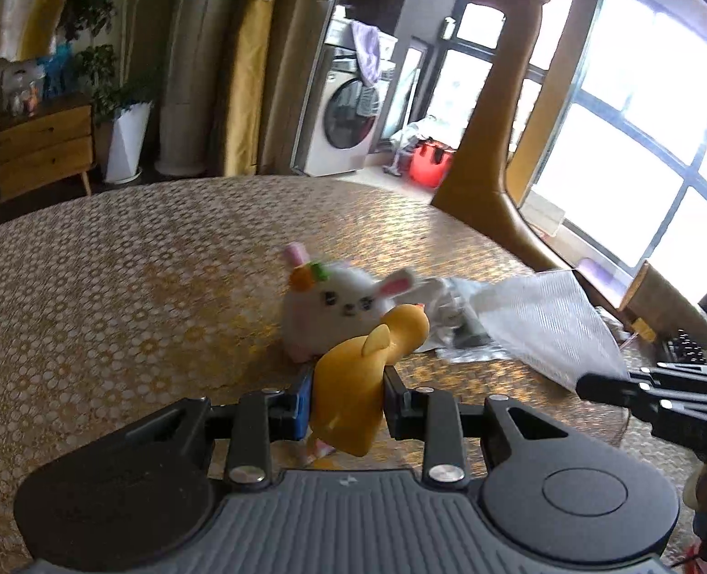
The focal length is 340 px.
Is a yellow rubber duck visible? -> Yes.
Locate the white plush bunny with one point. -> (x=333, y=304)
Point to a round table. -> (x=123, y=286)
